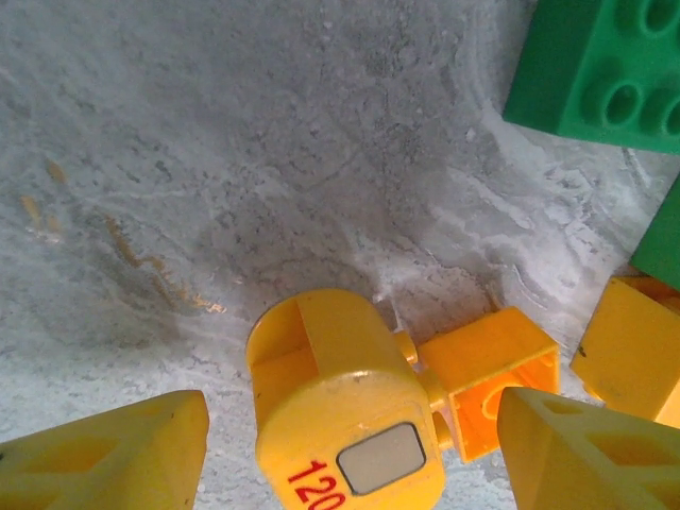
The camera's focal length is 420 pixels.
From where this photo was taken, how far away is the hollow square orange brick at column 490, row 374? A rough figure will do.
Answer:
About 104 millimetres
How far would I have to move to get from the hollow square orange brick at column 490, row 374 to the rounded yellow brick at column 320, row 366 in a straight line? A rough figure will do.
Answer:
About 47 millimetres
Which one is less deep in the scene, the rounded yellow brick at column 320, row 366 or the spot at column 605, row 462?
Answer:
The spot at column 605, row 462
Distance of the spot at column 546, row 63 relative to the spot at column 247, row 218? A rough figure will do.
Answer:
About 72 millimetres
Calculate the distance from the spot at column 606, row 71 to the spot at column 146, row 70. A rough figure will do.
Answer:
About 87 millimetres
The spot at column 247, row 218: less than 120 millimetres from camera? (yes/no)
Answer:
Yes
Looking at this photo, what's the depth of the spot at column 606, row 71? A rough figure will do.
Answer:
About 79 millimetres
